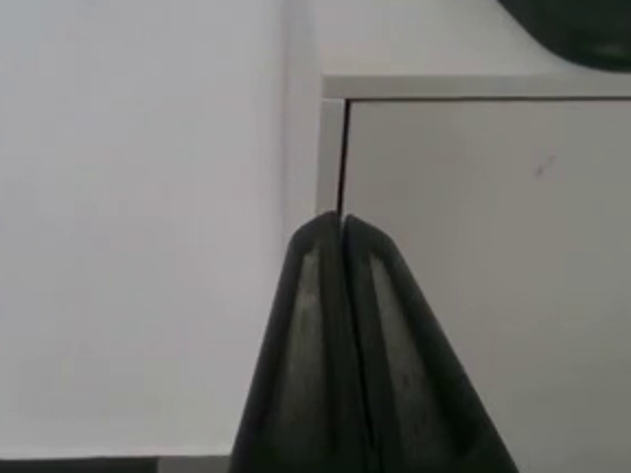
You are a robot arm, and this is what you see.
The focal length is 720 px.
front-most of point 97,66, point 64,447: point 97,66
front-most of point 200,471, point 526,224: point 526,224
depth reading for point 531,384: 34.6 cm
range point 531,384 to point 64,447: 56.2 cm
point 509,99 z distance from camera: 24.2 cm
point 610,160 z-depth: 26.3 cm
